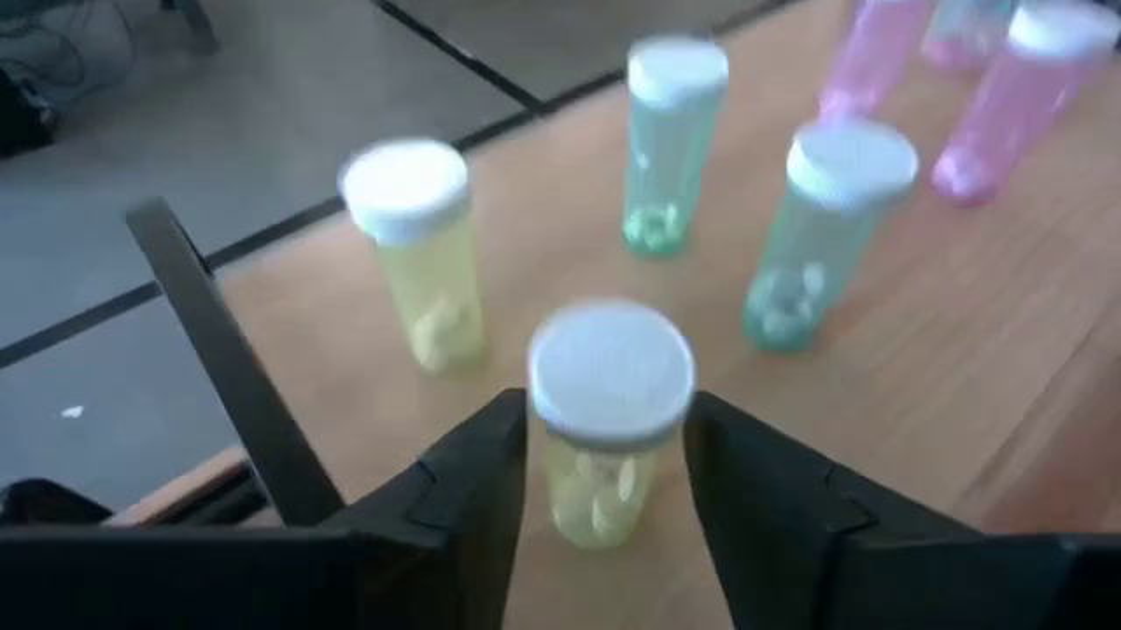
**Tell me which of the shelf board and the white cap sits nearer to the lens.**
white cap

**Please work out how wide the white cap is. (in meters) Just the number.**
0.026

